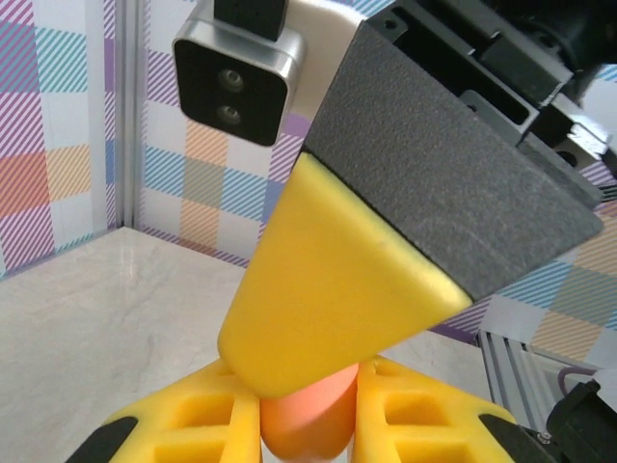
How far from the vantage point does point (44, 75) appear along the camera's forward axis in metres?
0.563

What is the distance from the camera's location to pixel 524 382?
1.851ft

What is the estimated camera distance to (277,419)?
70mm

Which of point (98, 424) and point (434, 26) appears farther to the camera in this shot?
point (98, 424)

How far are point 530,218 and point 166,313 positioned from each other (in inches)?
21.97

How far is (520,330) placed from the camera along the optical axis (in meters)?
0.657

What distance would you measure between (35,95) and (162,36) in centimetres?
23.9

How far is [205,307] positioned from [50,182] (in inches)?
13.18

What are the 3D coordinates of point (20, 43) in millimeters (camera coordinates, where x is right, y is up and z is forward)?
(-391, 261, 519)

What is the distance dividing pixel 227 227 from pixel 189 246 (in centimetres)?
10.7

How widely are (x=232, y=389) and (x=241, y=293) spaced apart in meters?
0.020

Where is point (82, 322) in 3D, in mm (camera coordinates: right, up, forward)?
(-294, -120, 501)

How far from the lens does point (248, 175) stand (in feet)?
2.351

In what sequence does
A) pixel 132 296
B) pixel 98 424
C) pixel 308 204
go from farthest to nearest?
pixel 132 296 > pixel 98 424 > pixel 308 204

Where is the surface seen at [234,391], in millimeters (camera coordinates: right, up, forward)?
(-13, -29, 70)

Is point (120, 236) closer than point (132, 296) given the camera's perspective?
No

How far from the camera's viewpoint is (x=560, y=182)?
76 mm

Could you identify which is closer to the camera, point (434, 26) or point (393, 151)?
point (393, 151)

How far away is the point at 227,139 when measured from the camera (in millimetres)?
705

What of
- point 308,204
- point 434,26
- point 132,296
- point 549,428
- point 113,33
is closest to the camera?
point 308,204

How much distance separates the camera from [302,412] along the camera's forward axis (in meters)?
0.069

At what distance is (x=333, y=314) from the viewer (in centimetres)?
5.9

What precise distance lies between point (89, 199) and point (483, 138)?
2.562ft
